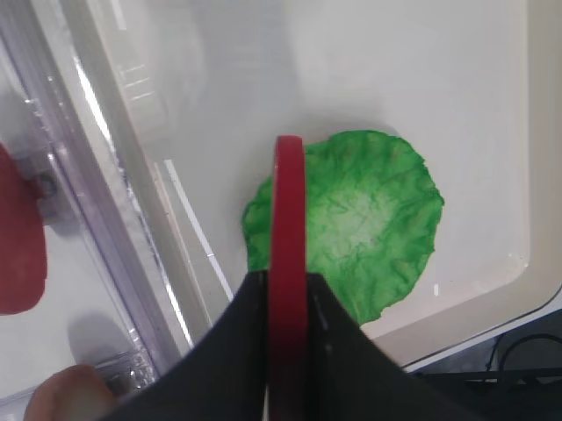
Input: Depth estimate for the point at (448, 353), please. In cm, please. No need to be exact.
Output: 29 centimeters
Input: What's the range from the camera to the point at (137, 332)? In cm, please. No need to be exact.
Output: 25 centimeters
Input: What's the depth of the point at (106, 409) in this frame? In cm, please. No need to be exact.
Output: 24 centimeters
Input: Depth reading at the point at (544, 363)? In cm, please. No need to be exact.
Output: 65 centimeters
